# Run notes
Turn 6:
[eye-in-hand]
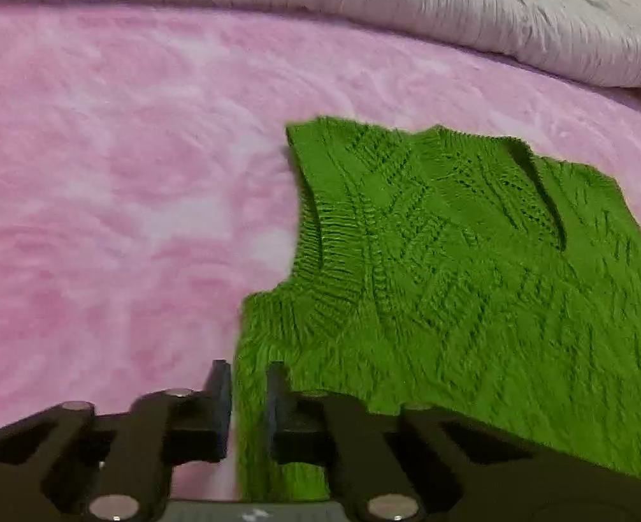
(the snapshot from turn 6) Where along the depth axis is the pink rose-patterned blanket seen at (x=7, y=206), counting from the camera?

22.1 cm

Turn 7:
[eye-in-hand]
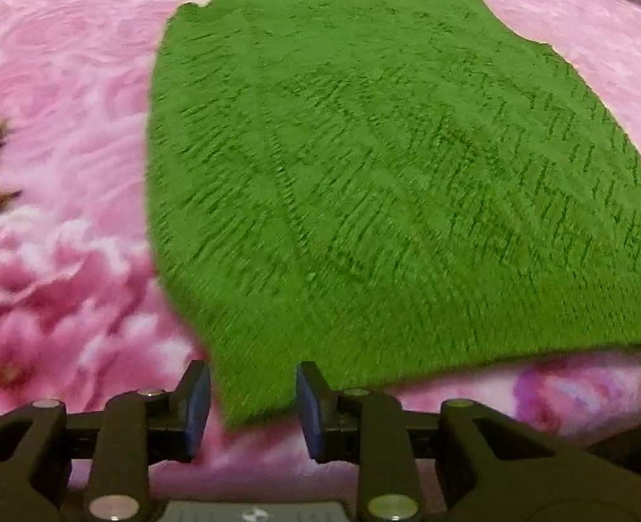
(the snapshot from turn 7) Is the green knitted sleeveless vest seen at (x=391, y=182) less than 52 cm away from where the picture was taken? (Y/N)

Y

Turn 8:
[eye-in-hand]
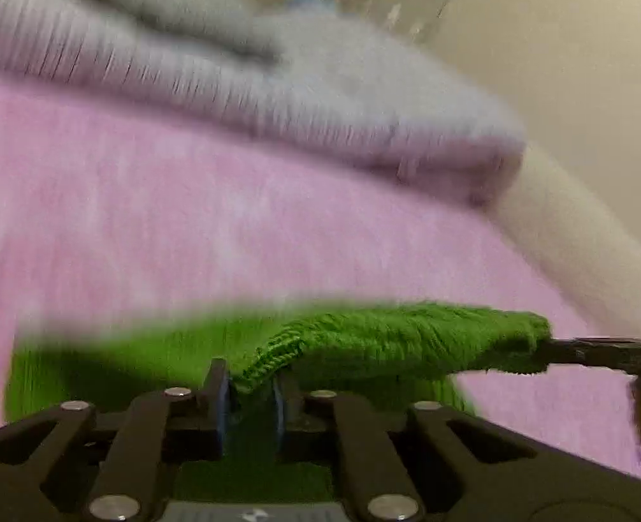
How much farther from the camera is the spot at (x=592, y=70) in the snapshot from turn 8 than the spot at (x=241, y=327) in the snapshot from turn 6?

92.0 cm

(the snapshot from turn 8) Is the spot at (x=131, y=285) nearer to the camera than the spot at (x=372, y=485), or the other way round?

The spot at (x=372, y=485)

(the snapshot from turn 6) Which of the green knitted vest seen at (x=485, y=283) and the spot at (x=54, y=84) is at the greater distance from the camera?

The spot at (x=54, y=84)

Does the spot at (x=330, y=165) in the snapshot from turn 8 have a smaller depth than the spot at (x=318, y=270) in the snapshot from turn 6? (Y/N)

N

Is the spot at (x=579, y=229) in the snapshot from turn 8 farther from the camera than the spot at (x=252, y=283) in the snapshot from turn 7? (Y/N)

Y

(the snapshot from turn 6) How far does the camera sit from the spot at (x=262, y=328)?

20.2 cm

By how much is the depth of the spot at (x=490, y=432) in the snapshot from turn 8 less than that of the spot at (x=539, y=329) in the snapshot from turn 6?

15.2 cm

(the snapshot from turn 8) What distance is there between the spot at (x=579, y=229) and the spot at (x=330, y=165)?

64.4 cm

